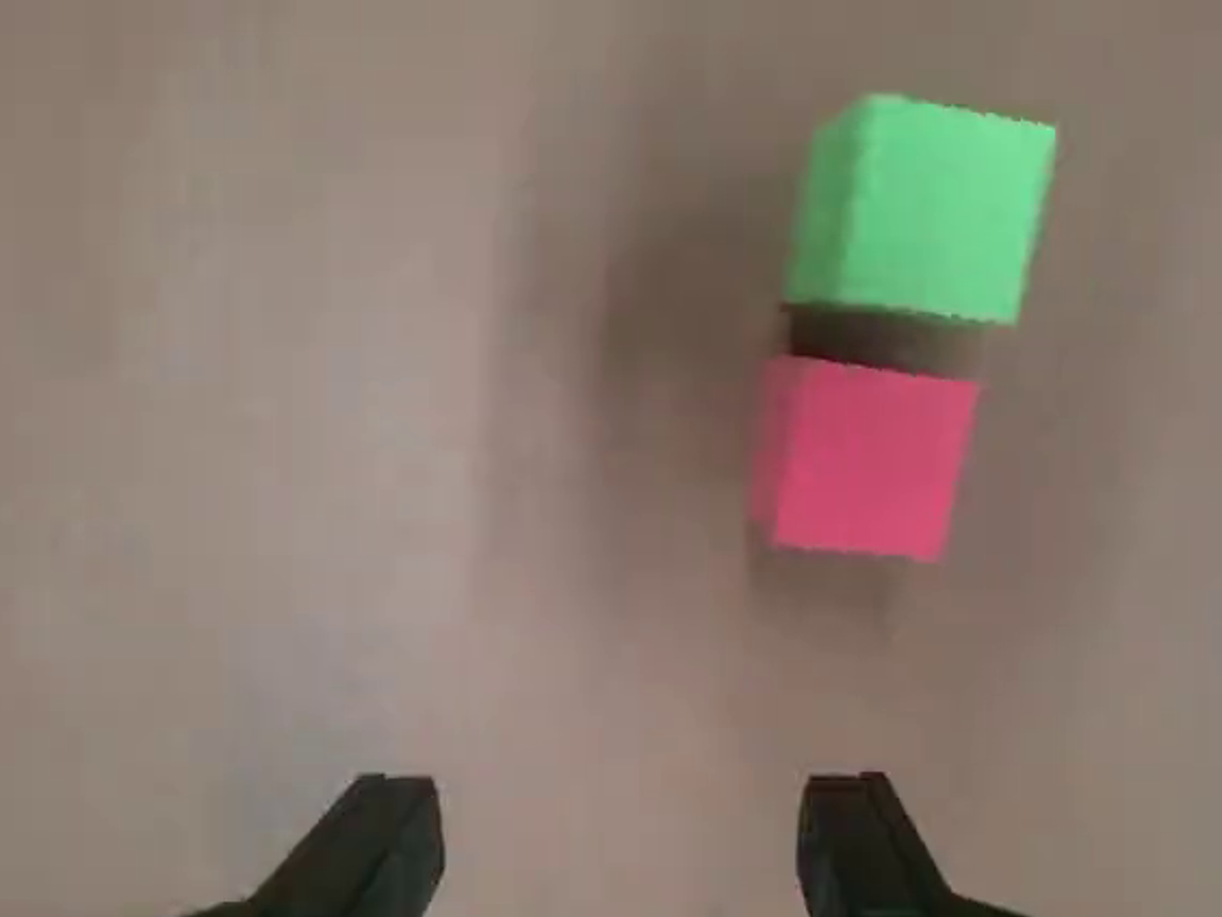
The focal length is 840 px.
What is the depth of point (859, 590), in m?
0.34
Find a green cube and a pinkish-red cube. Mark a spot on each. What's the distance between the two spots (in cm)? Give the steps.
Green cube: pixel (921, 196), depth ≈ 25.6 cm
Pinkish-red cube: pixel (863, 445), depth ≈ 27.5 cm
Difference across the image ≈ 7.6 cm
Depth difference = 27.5 − 25.6 = 1.9 cm
Distance = √(difference across the image² + depth difference²) = √(7.6² + 1.9²) = 7.8 cm
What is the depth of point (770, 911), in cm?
37.7
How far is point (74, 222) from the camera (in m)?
0.28
